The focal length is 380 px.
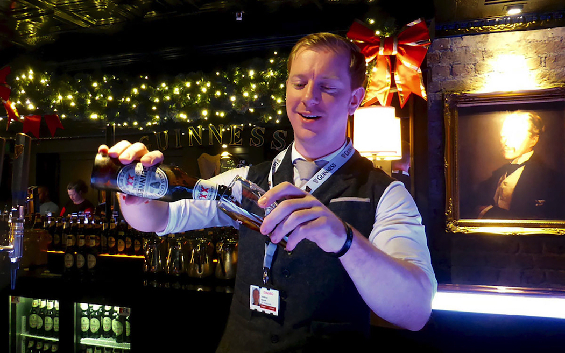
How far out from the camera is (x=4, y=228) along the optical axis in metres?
2.32

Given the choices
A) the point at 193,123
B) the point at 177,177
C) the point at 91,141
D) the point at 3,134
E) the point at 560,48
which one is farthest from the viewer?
the point at 91,141

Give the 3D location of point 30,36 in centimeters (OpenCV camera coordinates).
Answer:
(-238, -132, 361)

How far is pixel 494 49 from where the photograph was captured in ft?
10.0

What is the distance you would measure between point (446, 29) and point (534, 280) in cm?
208

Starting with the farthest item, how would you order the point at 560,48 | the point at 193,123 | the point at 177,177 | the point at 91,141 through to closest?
the point at 91,141
the point at 193,123
the point at 560,48
the point at 177,177

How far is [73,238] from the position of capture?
3.40 m

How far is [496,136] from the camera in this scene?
9.83 ft

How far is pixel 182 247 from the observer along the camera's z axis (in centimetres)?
293

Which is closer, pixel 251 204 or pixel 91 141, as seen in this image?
pixel 251 204

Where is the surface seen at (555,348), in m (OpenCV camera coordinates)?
(1.36, 0.86, 1.91)

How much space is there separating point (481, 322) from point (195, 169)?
8.98 feet

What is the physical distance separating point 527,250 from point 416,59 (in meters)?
1.69

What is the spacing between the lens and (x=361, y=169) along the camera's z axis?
1.24 meters

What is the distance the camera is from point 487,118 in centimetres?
302

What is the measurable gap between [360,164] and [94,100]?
3276 mm

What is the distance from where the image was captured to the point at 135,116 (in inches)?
143

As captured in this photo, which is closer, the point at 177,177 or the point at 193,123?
the point at 177,177

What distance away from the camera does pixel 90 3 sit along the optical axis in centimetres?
296

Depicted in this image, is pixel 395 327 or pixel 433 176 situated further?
pixel 433 176

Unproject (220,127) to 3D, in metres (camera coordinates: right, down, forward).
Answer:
(-0.58, -0.46, 3.55)

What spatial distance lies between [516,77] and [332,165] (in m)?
2.56

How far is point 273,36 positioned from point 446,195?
6.34 ft
